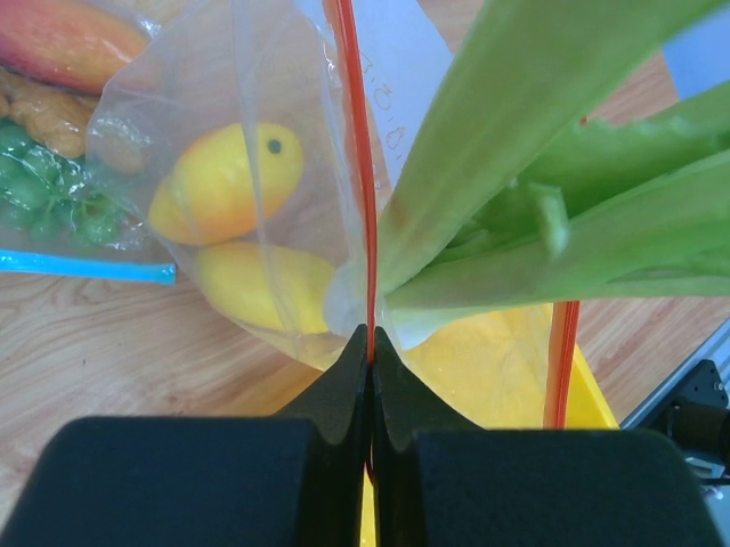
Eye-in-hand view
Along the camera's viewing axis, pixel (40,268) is 26.9 cm out.
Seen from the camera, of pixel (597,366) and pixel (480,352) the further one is pixel (597,366).
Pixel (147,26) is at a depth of 28.8 cm.
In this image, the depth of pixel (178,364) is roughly 32.1 cm.
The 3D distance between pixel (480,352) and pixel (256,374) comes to 20.0 cm.
